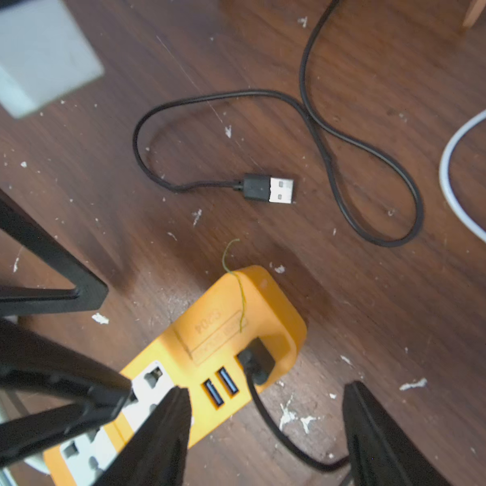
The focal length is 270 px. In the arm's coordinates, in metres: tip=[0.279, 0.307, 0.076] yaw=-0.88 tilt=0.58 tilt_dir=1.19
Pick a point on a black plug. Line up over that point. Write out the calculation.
Black plug: pixel (256, 361)
Going straight down, the gripper lands at: (270, 374)
Offset right in the image ~ -0.006 m
Offset up in the image ~ 0.005 m
Image right, in the arm's axes = (cos(yaw), sin(yaw)) = (cos(-0.88), sin(-0.88)) = (0.637, -0.771)
Image up, in the arm's axes = (-sin(yaw), cos(yaw)) = (0.771, 0.637)
Move = offset right * image right + offset up * image up = -0.006 * (0.637, -0.771) + 0.005 * (0.771, 0.637) = (0.000, 0.008) m
Target = tip + move = (0.279, 0.307) + (0.000, 0.008) = (0.279, 0.315) m
Distance to move = sqrt(0.000**2 + 0.008**2) = 0.008 m
Lined up before moving (within 0.02 m)? 0.008 < 0.02, so yes
